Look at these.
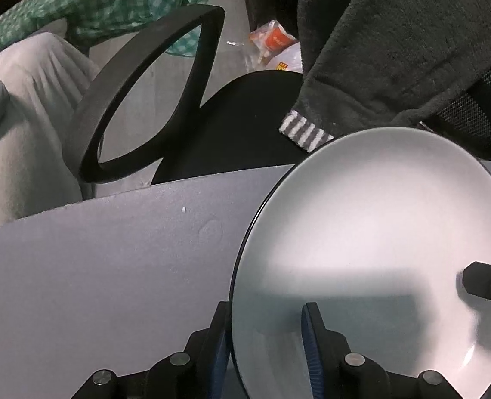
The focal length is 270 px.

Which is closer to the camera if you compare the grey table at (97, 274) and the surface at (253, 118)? The grey table at (97, 274).
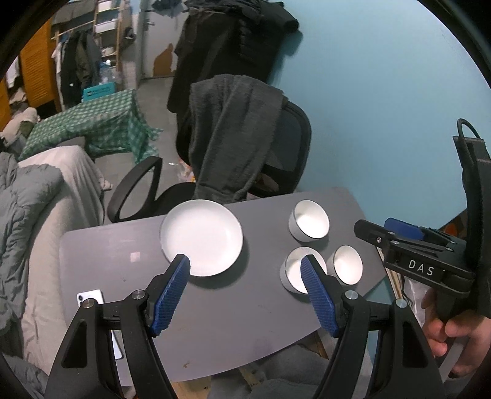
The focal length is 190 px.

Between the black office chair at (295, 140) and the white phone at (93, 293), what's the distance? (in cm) 65.1 centimetres.
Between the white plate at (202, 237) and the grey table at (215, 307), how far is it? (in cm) 15.1 centimetres.
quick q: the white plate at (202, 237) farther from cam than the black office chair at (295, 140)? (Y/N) N.
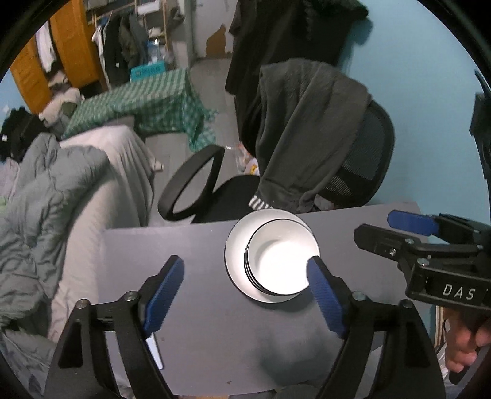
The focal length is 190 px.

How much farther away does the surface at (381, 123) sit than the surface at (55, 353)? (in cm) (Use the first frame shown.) 23.3 centimetres.
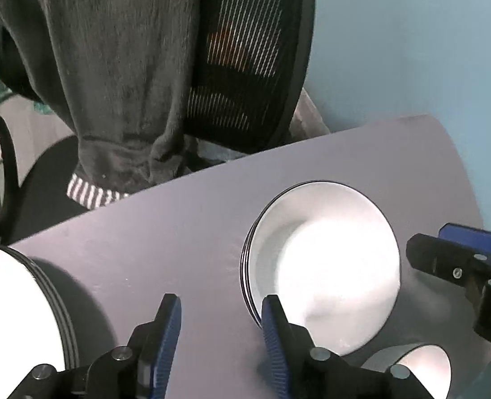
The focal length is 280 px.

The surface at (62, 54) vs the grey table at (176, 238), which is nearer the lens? The grey table at (176, 238).
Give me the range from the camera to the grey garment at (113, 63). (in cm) 27.7 centimetres.
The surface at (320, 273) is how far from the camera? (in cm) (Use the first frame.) 11.2 centimetres.
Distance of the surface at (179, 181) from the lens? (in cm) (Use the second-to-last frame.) 47.7 centimetres.
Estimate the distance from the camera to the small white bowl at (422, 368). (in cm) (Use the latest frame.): 18.7 centimetres.
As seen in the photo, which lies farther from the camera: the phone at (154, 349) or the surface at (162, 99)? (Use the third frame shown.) The surface at (162, 99).
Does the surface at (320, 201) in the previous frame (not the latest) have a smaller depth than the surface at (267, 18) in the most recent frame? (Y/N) N.
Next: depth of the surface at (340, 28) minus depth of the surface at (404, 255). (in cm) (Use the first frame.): 15.9 centimetres.
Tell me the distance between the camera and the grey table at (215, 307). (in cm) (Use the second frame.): 33.8 centimetres.
